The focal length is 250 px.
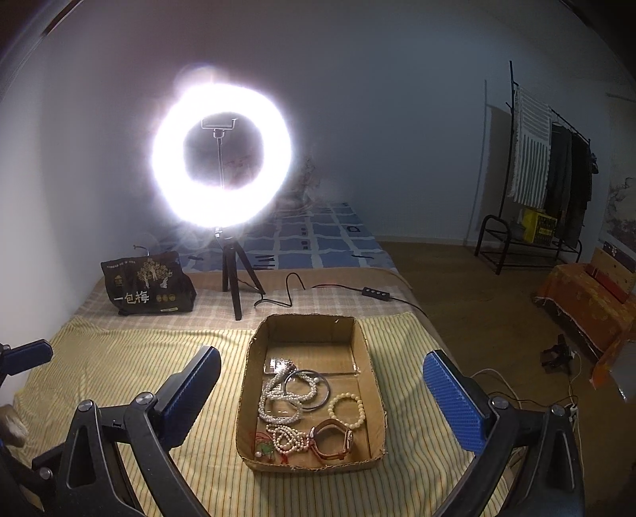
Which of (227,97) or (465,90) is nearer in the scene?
(227,97)

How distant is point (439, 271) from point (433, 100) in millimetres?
1313

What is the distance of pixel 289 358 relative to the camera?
16.22 inches

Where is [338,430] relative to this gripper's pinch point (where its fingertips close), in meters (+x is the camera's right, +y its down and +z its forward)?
(0.024, 0.178, 0.163)

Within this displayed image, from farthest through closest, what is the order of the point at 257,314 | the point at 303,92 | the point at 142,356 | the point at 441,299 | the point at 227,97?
the point at 303,92, the point at 441,299, the point at 257,314, the point at 142,356, the point at 227,97

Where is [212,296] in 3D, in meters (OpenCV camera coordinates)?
(-0.278, 0.051, 0.585)

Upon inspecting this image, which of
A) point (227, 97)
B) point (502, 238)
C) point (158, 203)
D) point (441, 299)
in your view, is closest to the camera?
point (227, 97)

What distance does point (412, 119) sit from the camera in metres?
1.44

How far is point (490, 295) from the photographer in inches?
48.90

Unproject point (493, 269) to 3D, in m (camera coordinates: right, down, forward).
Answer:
(1.351, -0.055, 1.557)

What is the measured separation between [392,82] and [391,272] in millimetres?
1530

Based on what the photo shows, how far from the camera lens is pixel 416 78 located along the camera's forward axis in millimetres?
1267

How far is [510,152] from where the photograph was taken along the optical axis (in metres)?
1.19

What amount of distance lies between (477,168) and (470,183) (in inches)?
6.40

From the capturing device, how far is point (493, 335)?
0.94 metres

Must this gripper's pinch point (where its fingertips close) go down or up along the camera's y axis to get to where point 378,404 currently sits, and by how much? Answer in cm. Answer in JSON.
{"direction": "down", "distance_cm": 12.9}

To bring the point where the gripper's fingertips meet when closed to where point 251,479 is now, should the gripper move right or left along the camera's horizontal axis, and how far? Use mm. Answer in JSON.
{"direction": "left", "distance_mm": 90}

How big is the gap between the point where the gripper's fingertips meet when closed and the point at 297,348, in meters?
0.32

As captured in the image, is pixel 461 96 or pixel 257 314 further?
pixel 461 96

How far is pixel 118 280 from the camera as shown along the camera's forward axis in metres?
0.45

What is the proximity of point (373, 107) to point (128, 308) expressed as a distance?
70.62 inches

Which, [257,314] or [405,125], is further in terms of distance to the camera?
[405,125]

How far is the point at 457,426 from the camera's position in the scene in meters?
0.07

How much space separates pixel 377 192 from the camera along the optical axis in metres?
1.73

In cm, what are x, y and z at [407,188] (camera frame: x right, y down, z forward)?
(67.1, -67.7, 172.0)

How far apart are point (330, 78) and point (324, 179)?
775mm

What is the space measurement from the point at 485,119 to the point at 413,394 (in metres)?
2.23
